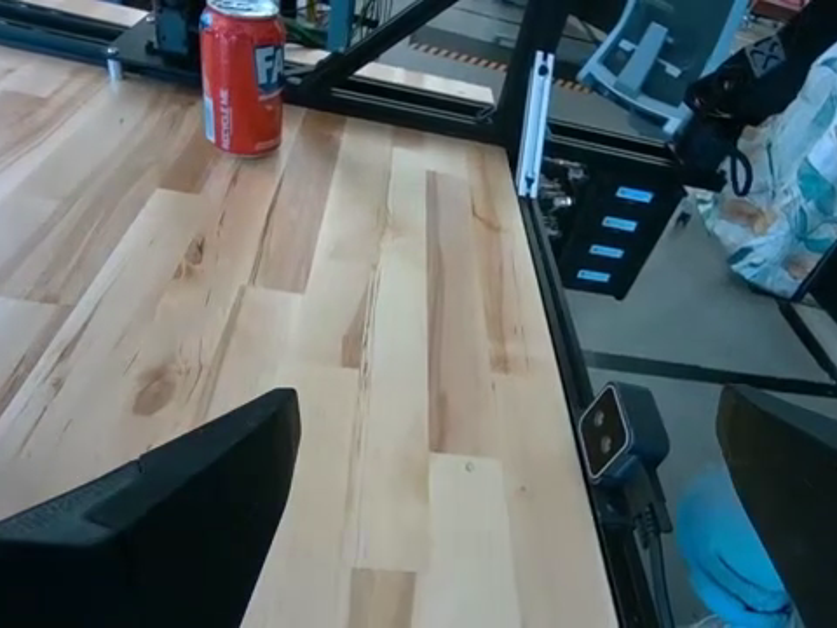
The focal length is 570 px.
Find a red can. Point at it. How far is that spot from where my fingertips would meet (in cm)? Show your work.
Where the fingertips would meet: at (509, 417), depth ≈ 11.0 cm
Red can: at (253, 105), depth ≈ 48.4 cm
Ahead = object depth - fingertip depth = 48.4 - 11.0 = 37.4 cm
Right of the fingertips ≈ -18.5 cm
Down from the fingertips ≈ -20.2 cm
Straight-line distance = √(ahead² + right² + down²) = √(37.4² + (-18.5)² + (-20.2)²) = 46.4 cm
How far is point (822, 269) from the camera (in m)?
2.276
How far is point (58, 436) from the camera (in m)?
0.283
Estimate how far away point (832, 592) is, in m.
0.078
